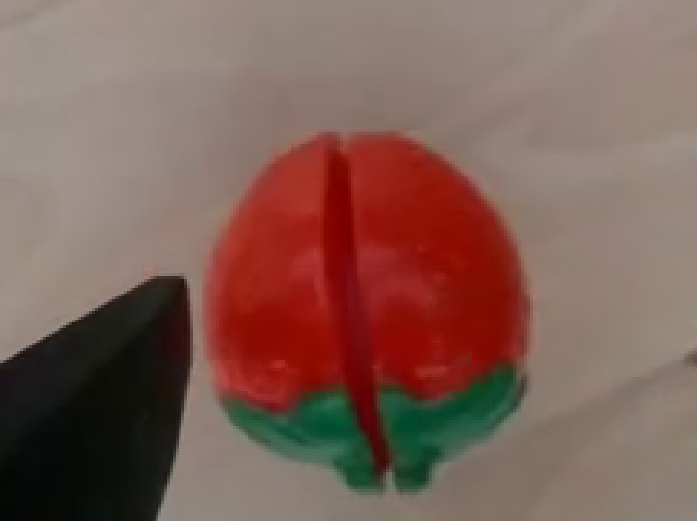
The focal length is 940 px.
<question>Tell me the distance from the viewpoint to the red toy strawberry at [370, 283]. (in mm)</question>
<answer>Depth: 111mm.</answer>
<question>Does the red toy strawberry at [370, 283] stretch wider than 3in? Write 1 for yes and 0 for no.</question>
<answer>0</answer>
